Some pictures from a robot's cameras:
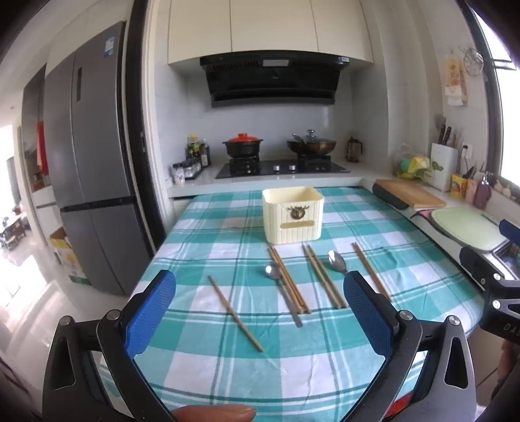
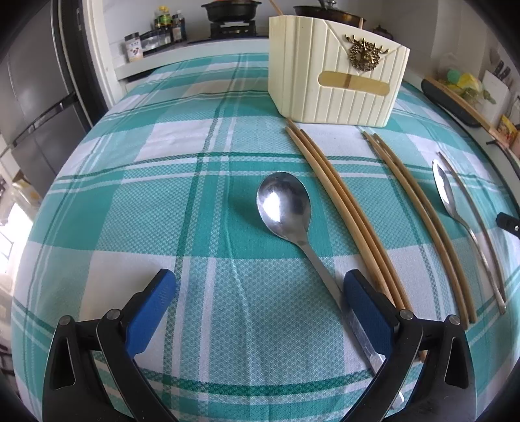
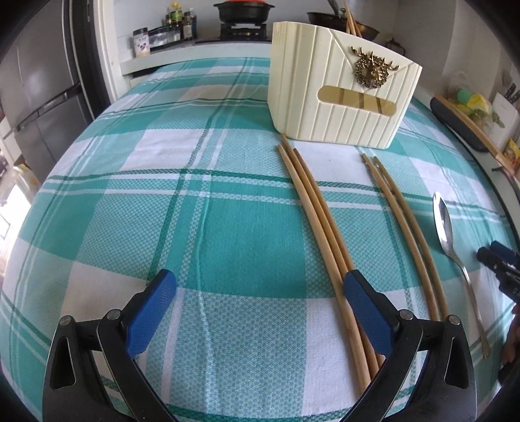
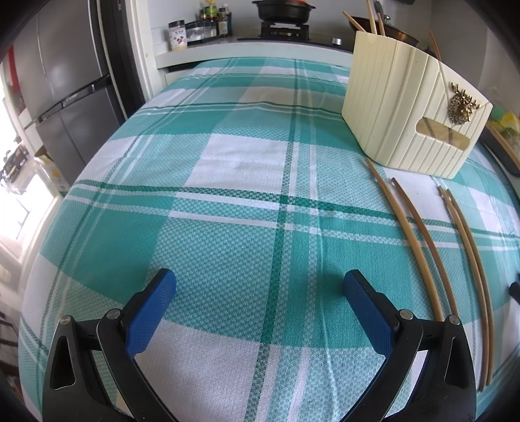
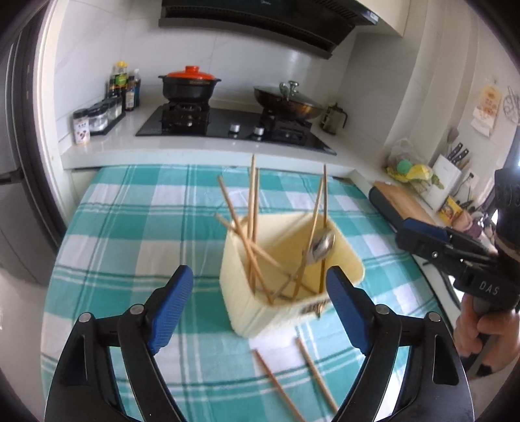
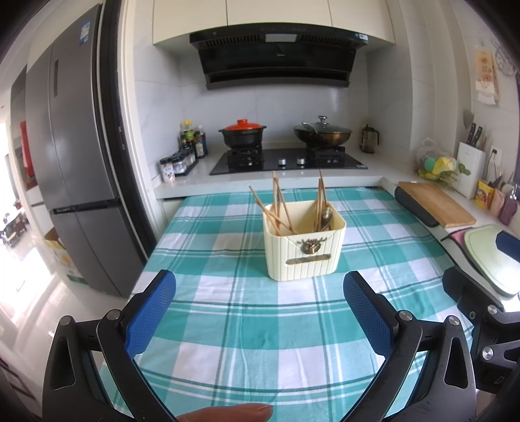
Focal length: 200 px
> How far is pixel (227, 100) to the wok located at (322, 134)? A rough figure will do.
Around 66 cm, point to point.
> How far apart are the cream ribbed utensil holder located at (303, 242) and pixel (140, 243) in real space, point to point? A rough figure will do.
roughly 84 cm
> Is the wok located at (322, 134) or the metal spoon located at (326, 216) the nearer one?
Pretty sure it's the metal spoon.
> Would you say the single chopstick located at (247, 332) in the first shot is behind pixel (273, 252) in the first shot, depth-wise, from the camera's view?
no
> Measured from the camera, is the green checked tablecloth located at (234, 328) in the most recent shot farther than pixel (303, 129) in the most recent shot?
no
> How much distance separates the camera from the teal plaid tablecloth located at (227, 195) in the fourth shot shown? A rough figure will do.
It's 15 cm away.
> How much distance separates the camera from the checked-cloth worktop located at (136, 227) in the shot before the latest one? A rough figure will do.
It's roughly 34 cm from the lens.
